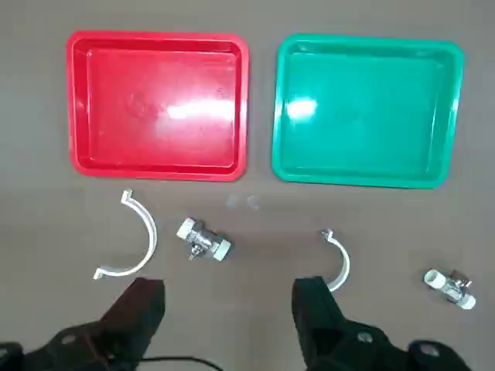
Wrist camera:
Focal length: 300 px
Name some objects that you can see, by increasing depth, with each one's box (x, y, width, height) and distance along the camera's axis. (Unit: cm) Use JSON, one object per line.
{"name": "metal valve fitting", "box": [176, 218, 55, 43], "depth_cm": 56.6}
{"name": "green plastic tray", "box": [272, 35, 191, 154], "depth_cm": 57.1}
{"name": "red plastic tray", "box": [67, 31, 182, 151], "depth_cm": 57.6}
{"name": "metal valve fitting", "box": [424, 269, 52, 41], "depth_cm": 59.0}
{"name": "white curved plastic part", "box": [324, 230, 26, 62], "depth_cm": 60.0}

